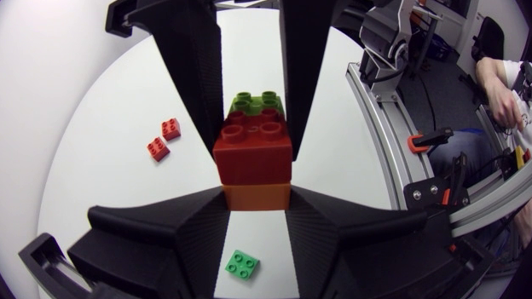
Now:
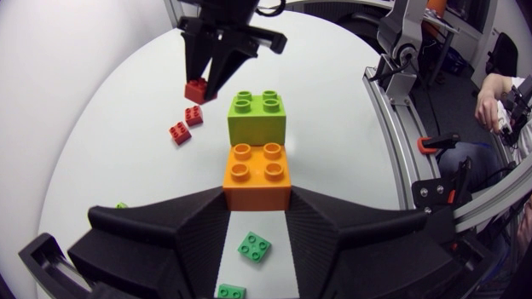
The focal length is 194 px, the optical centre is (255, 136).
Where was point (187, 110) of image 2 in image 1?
[164, 124]
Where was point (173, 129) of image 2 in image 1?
[151, 145]
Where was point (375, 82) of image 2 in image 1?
[359, 78]
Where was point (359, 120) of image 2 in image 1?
[344, 121]
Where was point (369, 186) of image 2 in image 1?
[359, 192]
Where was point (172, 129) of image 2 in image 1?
[150, 146]
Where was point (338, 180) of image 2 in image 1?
[326, 188]
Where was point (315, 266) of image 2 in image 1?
on the gripper
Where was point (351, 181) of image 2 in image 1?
[339, 189]
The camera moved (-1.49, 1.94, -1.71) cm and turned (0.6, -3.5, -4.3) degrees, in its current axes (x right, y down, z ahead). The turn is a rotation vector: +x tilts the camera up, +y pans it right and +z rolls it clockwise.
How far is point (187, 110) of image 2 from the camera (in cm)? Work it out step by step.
Same point in image 1: (164, 124)
Lens distortion: too large to triangulate
Estimated depth ≈ 36.5 cm
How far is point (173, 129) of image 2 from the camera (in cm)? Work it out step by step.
Same point in image 1: (151, 145)
Lens distortion: too large to triangulate
Estimated depth ≈ 33.7 cm
